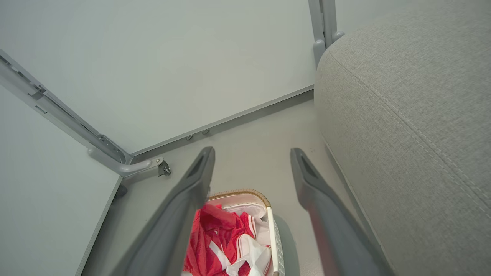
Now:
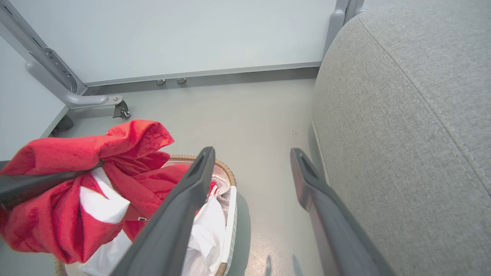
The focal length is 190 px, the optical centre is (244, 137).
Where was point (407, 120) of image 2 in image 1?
[378, 122]
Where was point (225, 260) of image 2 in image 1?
[277, 270]
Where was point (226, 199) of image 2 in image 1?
[266, 221]
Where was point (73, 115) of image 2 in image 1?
[125, 182]
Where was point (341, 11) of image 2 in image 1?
[320, 40]
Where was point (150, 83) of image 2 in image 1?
[180, 140]
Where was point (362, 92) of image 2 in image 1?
[345, 107]
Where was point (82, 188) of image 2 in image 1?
hidden
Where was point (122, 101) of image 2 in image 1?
[163, 161]
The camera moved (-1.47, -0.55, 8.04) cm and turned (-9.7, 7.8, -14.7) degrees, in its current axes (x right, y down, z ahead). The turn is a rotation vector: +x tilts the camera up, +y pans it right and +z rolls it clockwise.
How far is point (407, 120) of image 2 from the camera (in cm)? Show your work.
In image 1: (378, 122)
Lens distortion: small
Without the rotation = (378, 122) rotated by (9.7, -7.8, 14.7) degrees = (347, 121)
Shift in x = 347 - 407 = -60 px
Pixels from centre = 347 - 244 = 103 px
Depth = (focal length * move right - pixels from centre * move ahead) / shift = (190 * (-1.47) - 103 * 8.04) / (-60) = (-279.3 - 828.12) / (-60) = -1107.42 / (-60) = 18.5 cm
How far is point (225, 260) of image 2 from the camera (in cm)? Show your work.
In image 1: (277, 270)
Lens distortion: small
Without the rotation = (277, 270) rotated by (9.7, -7.8, 14.7) degrees = (222, 227)
Shift in y = 227 - 260 = -33 px
Pixels from centre = 227 - 137 = 90 px
Depth = (focal length * move down - pixels from centre * move ahead) / shift = (190 * (-0.55) - 90 * 8.04) / (-33) = (-104.5 - 723.6) / (-33) = -828.1 / (-33) = 25.1 cm
